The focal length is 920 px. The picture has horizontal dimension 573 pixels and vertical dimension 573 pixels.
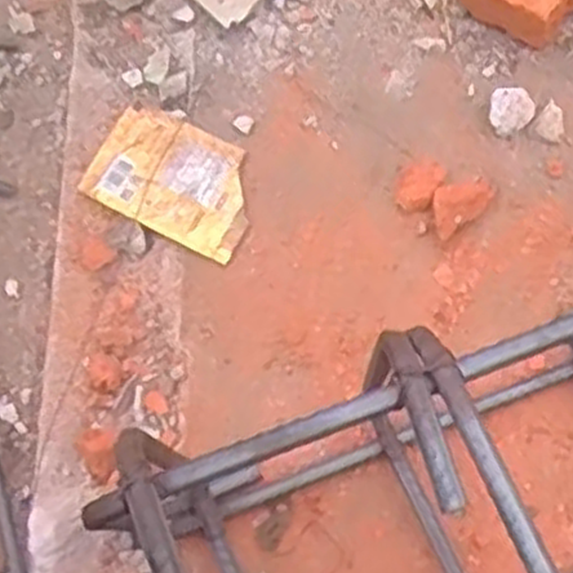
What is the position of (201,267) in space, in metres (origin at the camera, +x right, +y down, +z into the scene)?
(-0.051, -0.012, 0.568)

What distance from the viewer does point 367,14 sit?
1.988 feet

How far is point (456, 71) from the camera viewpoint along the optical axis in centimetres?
58.9

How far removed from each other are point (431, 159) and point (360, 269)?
83 mm

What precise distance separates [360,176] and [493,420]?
0.557 ft

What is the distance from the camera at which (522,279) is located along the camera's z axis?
1.816 feet

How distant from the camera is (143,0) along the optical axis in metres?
0.604

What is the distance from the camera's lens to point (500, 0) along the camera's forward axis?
0.561 meters

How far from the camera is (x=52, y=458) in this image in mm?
531

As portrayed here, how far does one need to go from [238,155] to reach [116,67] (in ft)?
0.336

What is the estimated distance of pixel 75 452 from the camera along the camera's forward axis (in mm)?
534

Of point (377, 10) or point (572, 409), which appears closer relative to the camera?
point (572, 409)

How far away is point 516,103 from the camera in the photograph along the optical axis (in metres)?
0.569

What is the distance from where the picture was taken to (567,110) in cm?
58.1

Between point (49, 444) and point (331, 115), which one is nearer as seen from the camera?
point (49, 444)

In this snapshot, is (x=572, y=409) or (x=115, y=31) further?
(x=115, y=31)

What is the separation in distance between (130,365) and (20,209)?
0.397 feet

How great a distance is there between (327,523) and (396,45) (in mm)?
305

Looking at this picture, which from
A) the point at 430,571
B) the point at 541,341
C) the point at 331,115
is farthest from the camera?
the point at 331,115

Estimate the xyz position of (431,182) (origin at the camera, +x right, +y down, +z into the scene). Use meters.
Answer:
(0.090, -0.064, 0.563)

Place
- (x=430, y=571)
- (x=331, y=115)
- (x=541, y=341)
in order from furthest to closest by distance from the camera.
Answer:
(x=331, y=115) → (x=430, y=571) → (x=541, y=341)

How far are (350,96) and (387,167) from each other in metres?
0.056

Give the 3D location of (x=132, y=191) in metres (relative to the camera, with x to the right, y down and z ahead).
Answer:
(-0.095, -0.059, 0.578)
